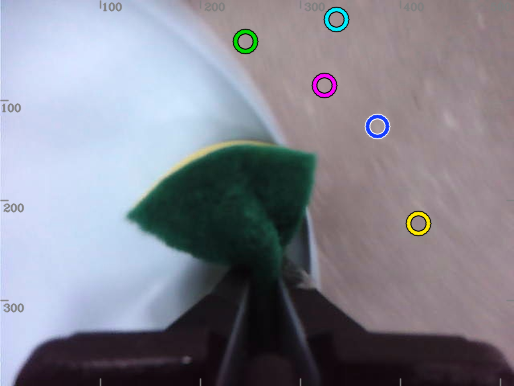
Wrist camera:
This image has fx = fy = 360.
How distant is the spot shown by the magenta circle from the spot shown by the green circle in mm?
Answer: 82 mm
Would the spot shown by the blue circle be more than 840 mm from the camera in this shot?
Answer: no
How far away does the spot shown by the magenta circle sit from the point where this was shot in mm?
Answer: 344 mm
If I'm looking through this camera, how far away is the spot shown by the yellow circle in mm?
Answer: 341 mm
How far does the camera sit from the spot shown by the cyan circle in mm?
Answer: 366 mm
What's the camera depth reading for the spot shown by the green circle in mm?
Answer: 328 mm
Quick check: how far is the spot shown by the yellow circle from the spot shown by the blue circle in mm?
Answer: 100 mm
